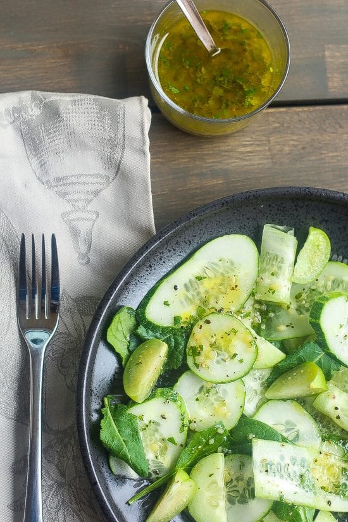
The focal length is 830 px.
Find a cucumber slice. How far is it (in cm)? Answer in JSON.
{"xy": [204, 282], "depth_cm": 50.2}
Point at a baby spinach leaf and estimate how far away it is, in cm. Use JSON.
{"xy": [192, 455], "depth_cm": 47.6}
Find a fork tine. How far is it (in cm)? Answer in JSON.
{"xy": [22, 278], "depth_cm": 51.0}
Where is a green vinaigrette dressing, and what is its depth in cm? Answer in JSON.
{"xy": [219, 71], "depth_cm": 52.8}
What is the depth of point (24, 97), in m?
0.532
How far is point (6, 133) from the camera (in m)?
0.528
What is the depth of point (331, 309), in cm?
49.1
